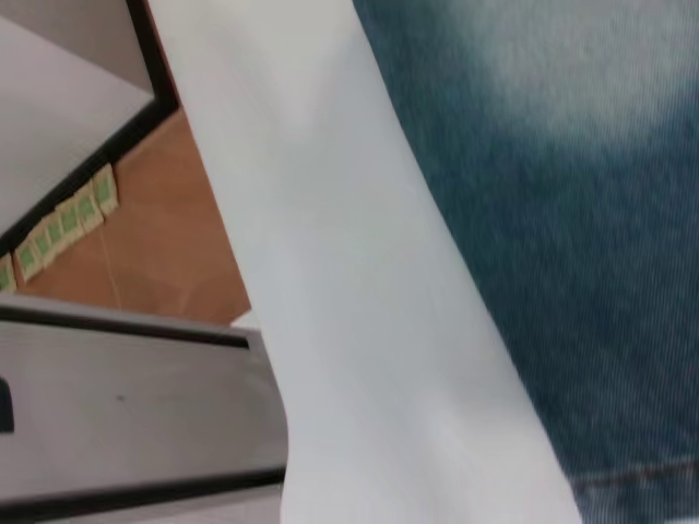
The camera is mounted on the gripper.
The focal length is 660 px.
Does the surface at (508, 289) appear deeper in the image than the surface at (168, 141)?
No.

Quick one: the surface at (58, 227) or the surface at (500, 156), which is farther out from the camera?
surface at (58, 227)

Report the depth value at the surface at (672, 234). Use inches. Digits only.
8.8

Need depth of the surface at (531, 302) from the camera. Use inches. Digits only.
9.4

